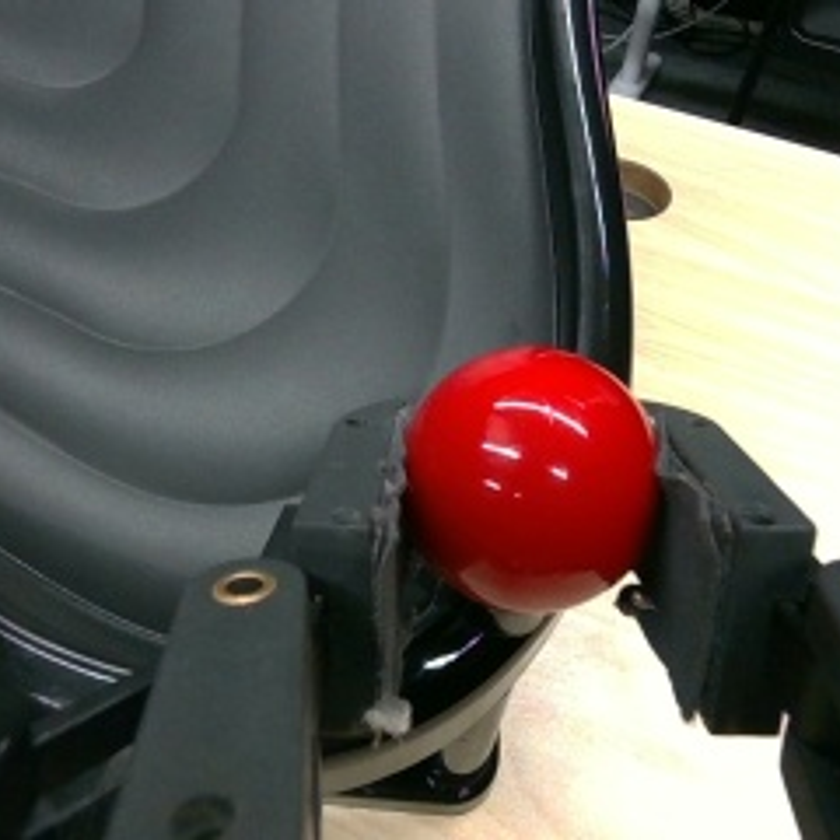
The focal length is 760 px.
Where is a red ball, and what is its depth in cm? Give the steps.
Position in the image: (530, 428)
Edge pixels: (532, 348), (532, 610)
Span in the image = 610 − 348 = 262 px
Physical span ≈ 3.3 cm
Distance from the camera = focal length × physical span ÷ span in the image = 760 × 3.3 ÷ 262 = 9.6 cm
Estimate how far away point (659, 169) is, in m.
0.377
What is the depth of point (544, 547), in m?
0.087
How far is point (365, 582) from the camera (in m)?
0.076
